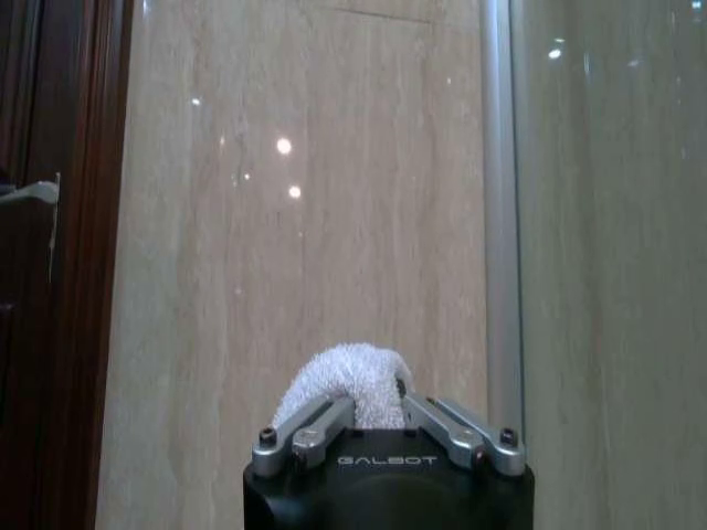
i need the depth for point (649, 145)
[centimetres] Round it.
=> 57 cm
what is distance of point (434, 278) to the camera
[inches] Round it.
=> 20 in
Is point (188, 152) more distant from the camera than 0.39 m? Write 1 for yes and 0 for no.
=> 1
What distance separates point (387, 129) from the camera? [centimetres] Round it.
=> 53 cm
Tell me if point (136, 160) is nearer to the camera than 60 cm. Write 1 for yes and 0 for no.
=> 1
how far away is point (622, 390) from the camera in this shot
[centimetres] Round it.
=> 49 cm
